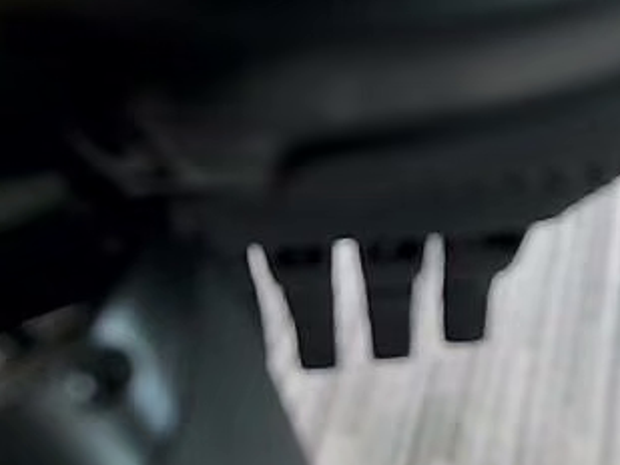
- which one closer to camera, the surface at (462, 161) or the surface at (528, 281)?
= surface at (462, 161)
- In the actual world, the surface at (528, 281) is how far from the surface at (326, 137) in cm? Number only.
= 58.3
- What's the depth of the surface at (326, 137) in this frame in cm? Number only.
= 5.8
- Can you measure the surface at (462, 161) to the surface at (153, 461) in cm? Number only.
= 4.7
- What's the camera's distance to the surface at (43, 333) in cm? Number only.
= 6.8
